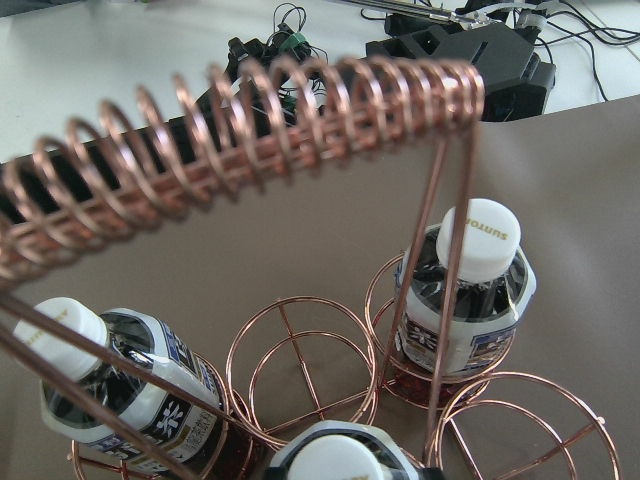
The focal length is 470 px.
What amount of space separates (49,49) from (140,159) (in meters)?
0.99

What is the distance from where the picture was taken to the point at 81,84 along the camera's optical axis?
31.47 inches

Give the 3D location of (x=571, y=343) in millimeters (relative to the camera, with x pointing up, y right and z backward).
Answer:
(-80, 200, -370)

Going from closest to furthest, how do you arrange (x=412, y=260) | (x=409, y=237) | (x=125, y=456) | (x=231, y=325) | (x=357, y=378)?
(x=412, y=260)
(x=125, y=456)
(x=357, y=378)
(x=231, y=325)
(x=409, y=237)

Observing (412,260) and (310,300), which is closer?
(412,260)

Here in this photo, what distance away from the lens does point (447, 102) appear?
3.03 inches

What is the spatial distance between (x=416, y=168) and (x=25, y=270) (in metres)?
0.44

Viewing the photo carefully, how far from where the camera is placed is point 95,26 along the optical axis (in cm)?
89.8

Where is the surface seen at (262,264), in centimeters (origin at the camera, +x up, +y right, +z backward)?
(-2.1, -5.5, -44.0)

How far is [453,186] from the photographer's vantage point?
18.42 inches

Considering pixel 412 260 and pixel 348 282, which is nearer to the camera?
pixel 412 260

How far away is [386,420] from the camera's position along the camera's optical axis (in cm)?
35.0

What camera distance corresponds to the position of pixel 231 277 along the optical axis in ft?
1.43

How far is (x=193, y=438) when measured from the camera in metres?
0.24

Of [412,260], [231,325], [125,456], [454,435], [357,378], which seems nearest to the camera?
[412,260]

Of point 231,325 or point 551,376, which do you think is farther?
point 231,325

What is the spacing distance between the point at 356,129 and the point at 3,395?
0.44 metres

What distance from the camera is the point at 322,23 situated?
0.83 meters

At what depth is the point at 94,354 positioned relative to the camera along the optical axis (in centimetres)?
13.5

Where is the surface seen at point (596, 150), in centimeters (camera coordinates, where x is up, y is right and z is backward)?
(9.4, 28.3, -47.5)

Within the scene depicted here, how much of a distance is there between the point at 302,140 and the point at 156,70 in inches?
32.44

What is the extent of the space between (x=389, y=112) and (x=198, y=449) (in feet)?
0.76

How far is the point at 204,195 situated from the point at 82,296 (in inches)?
16.44
